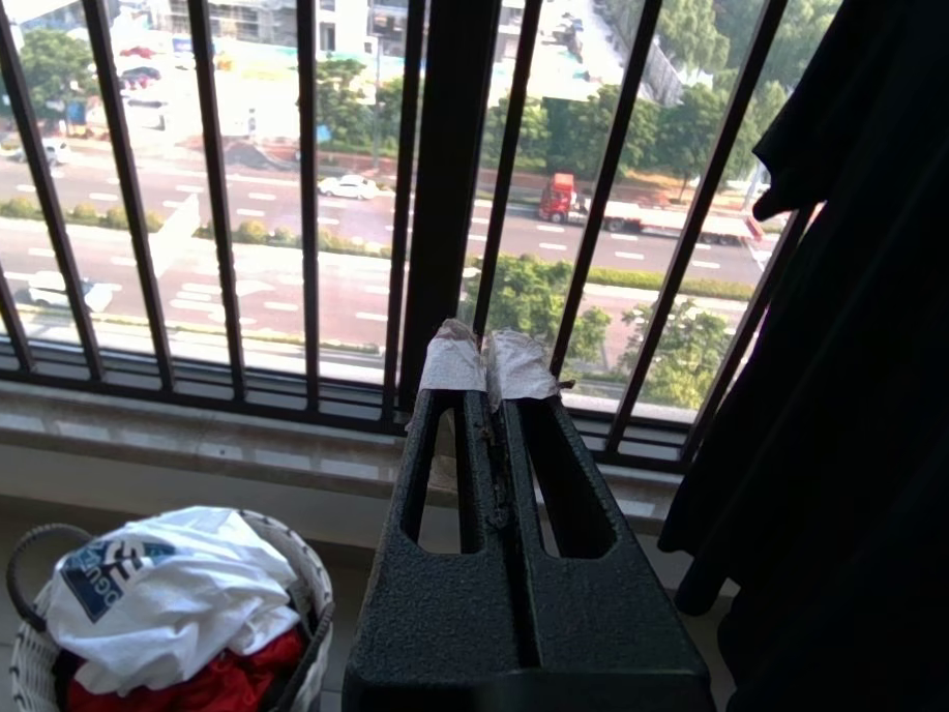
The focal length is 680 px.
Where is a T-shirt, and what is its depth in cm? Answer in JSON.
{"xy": [175, 595], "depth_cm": 76.6}
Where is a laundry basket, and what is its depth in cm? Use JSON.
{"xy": [32, 672], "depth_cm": 81.2}
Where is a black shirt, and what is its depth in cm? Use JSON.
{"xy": [930, 363], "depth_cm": 39.7}
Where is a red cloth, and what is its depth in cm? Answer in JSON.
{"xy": [195, 694], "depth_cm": 75.0}
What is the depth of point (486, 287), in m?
0.975
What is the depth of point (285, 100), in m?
0.854
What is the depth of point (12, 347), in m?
1.139
